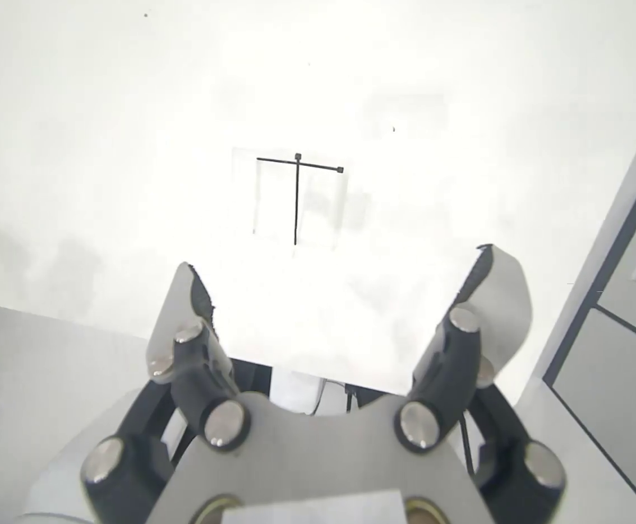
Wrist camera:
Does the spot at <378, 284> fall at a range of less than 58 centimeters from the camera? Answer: Yes.
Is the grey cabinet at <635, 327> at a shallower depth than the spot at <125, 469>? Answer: No.
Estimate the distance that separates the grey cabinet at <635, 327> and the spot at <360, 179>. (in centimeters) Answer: ~125.4 centimeters.
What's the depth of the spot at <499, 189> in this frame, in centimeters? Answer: ~20.3 centimeters.
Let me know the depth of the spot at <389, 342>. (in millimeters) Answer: ~288 millimeters.
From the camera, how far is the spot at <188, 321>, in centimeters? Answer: ~9.1 centimeters.
